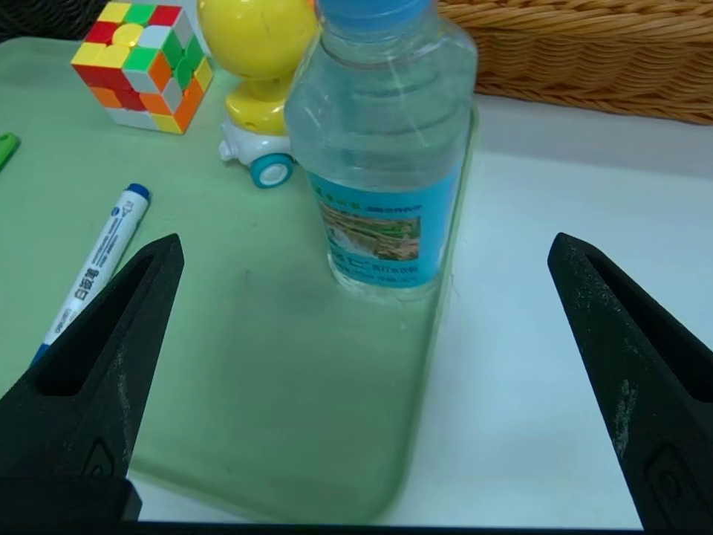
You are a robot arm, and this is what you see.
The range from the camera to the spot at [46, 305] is 265 millimetres.
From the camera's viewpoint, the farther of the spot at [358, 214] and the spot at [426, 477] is the spot at [426, 477].
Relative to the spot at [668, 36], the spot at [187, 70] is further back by 88 millimetres.
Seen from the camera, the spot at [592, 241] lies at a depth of 270 millimetres.
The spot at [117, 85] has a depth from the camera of 284 millimetres.
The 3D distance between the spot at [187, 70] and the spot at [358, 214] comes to 203 millimetres.
